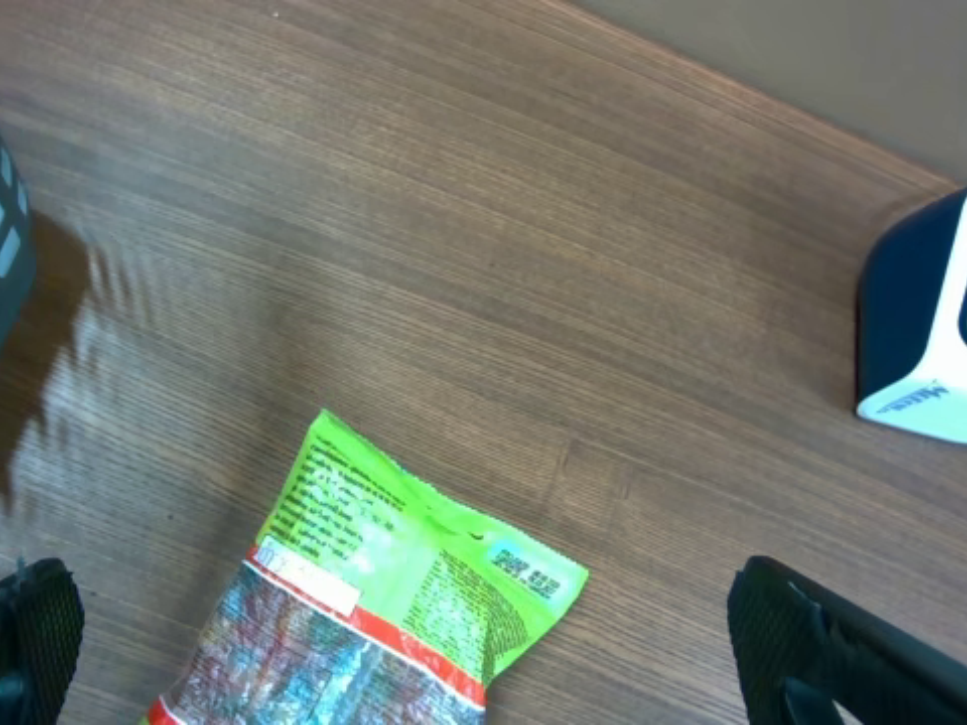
### Distance of the snack bag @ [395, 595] from the gripper fingertips? Answer in cm. Answer in JSON.
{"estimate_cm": 18.5}

### Distance of the barcode @ [542, 585] from the gripper fingertips? Answer in cm. Answer in JSON.
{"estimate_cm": 21.5}

